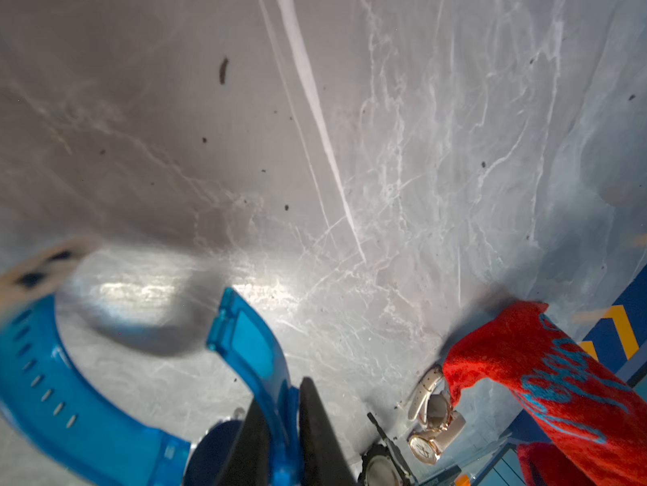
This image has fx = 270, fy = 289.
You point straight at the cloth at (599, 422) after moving 21.3 centimetres right and 10.1 centimetres down.
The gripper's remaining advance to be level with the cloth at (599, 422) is 5.0 centimetres.
